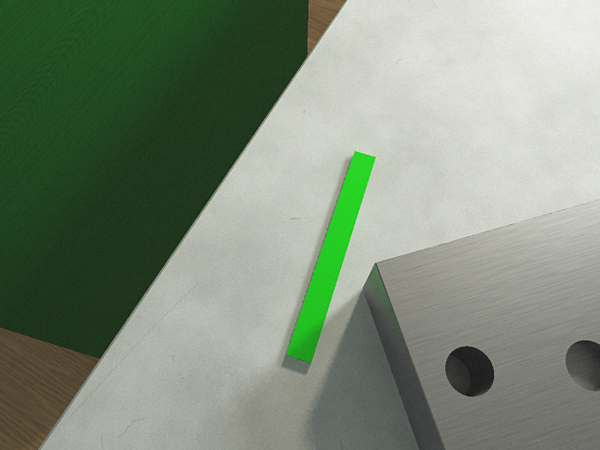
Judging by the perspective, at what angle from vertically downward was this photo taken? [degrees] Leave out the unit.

22

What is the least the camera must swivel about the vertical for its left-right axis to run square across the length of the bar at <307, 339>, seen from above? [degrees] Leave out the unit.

18

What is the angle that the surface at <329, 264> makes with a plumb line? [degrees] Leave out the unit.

90

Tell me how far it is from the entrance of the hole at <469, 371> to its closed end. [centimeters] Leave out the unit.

3.1

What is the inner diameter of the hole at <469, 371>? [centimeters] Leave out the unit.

2.1

